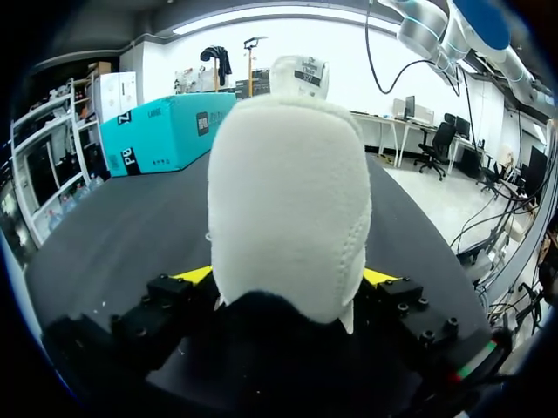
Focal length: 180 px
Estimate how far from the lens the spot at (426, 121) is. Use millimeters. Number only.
2529

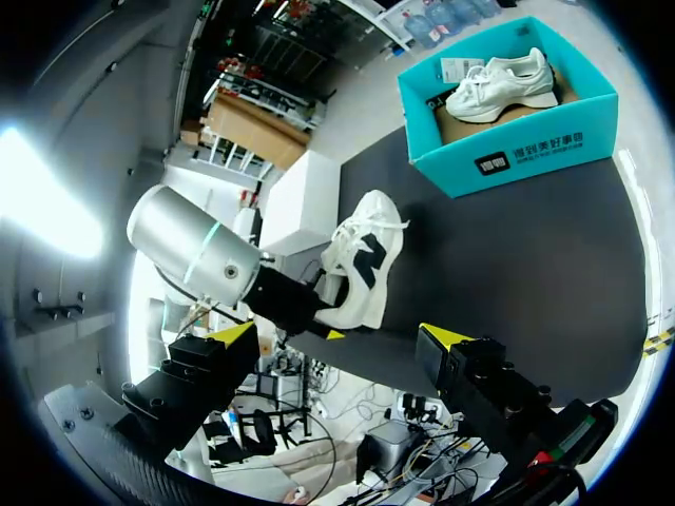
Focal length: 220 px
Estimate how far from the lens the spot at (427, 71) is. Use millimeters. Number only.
367

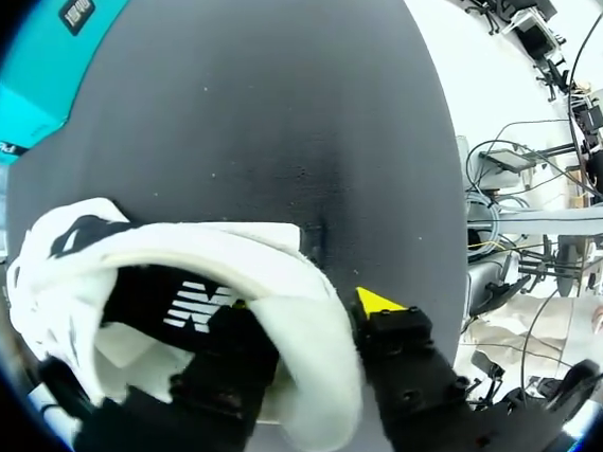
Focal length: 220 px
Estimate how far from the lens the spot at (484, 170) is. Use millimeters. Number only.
641

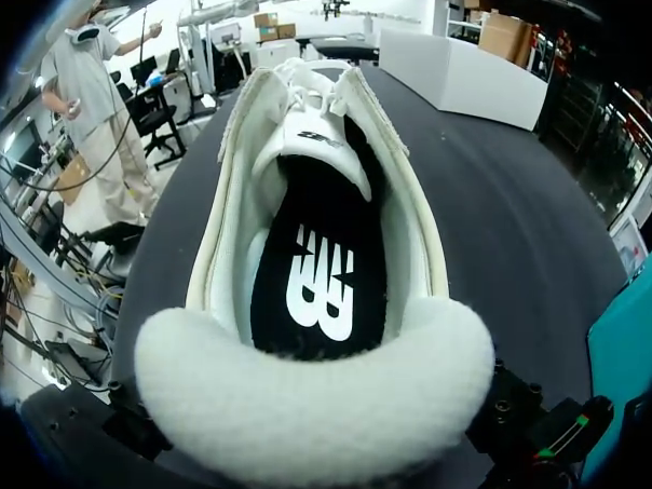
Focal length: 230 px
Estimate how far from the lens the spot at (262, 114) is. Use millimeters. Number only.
89

